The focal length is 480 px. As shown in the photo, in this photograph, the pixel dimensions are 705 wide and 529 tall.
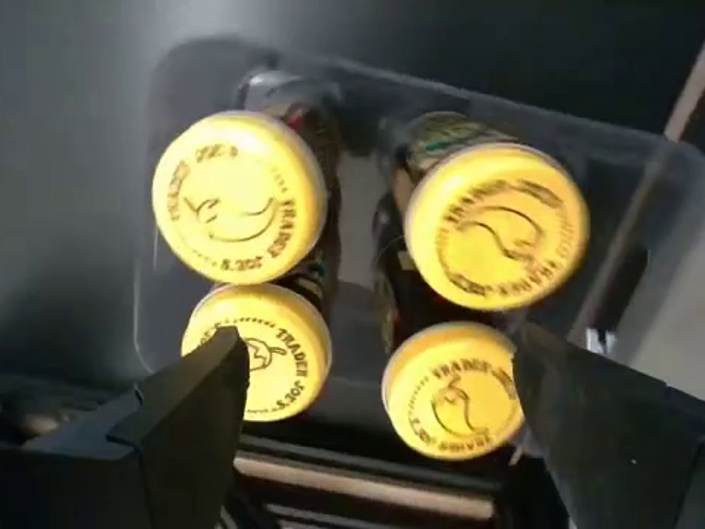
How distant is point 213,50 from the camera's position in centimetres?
22.2

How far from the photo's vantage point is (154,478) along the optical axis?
6.0 centimetres

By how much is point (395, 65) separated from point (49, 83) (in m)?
0.170

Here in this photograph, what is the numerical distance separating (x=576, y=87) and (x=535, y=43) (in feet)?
0.096

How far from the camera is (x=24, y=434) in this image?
11.55 inches

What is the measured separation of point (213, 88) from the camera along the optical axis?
23.0 centimetres

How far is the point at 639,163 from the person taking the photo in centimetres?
24.2

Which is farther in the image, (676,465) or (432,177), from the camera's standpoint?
(432,177)

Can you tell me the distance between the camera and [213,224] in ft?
0.447

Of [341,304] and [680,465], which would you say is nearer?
[680,465]

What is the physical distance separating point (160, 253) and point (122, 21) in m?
0.118

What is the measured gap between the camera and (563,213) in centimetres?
13.6

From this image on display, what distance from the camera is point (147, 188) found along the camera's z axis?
9.89 inches

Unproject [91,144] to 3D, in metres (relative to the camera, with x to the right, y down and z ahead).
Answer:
(-0.136, -0.062, 0.242)

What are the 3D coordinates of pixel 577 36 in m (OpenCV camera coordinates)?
(0.102, -0.104, 0.218)

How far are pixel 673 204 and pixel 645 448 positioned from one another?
229 millimetres

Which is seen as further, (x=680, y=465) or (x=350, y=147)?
(x=350, y=147)
